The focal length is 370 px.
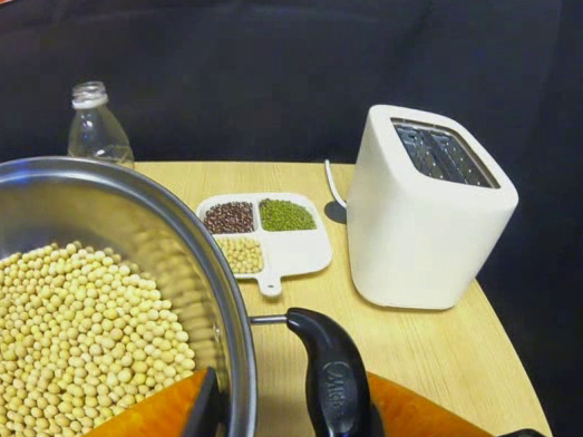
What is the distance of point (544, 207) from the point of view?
1.965 ft

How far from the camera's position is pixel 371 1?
1.617ft

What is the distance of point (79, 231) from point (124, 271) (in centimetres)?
5.2

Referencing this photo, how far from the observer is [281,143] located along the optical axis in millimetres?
696

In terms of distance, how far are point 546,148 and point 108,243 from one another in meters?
0.754

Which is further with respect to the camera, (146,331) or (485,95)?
(485,95)

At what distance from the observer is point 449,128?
0.396m

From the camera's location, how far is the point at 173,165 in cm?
59.6

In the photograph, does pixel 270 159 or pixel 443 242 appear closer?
pixel 443 242

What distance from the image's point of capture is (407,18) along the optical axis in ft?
1.694

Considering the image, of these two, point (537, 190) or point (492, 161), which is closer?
point (492, 161)

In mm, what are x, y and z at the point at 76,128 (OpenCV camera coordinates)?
(-189, -90, 264)

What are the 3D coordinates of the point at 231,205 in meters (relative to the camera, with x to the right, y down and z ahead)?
(-0.081, -0.020, 0.478)

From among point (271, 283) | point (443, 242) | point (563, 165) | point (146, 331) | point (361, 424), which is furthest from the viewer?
point (563, 165)

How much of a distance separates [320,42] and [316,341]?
580 millimetres

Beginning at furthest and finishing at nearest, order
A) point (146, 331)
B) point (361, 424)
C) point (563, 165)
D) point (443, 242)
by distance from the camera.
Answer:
point (563, 165) → point (443, 242) → point (146, 331) → point (361, 424)

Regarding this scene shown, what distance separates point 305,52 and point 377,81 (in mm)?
149

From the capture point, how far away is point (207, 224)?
0.441m

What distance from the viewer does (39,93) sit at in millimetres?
540

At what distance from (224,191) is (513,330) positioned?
28.10 inches

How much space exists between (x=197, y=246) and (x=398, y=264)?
213mm

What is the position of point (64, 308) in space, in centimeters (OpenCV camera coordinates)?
(-14.4, 6.5, 18.7)

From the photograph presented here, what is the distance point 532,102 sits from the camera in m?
0.580
